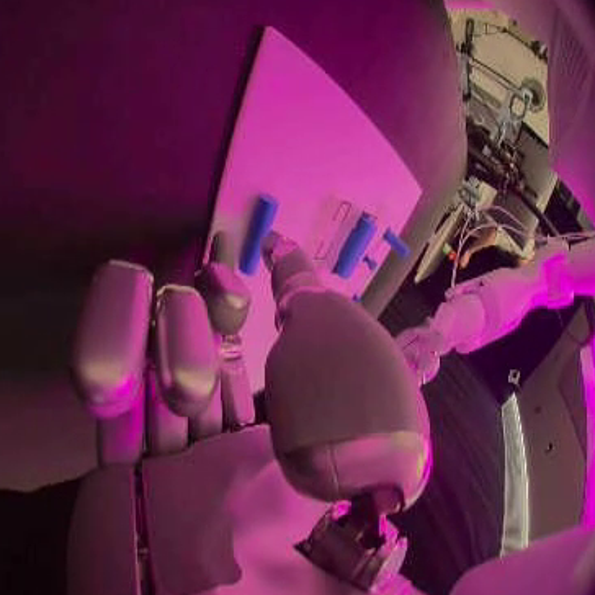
the spot at pixel <295, 180> z-depth = 6.2in
line length the spot at pixel <62, 350> to the spot at pixel <291, 167> = 7.7in
dist the spot at pixel <218, 182> to the spot at pixel <295, 180> = 2.4in
farther from lens, the spot at pixel <218, 182> or the spot at pixel <291, 167> = the spot at pixel <291, 167>
depth diff the spot at pixel <162, 250> - the spot at pixel <98, 164> = 2.0in
the spot at pixel <398, 162> vs the spot at pixel <62, 350> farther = the spot at pixel <398, 162>
